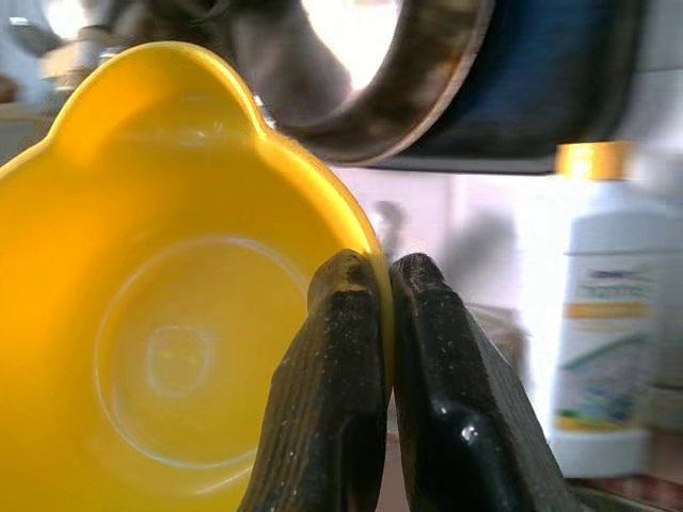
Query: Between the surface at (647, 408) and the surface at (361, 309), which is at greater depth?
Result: That would be the surface at (647, 408).
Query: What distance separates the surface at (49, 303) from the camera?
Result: I'd estimate 14.1 cm.
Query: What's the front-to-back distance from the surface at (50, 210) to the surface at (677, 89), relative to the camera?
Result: The surface at (677, 89) is farther by 16.6 cm.
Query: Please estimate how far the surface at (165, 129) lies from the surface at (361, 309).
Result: approx 9.6 cm
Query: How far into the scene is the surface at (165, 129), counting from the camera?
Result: 13.1 cm.
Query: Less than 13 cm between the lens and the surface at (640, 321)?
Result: No
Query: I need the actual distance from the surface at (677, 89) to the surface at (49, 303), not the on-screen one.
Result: About 38.8 cm, straight-line.
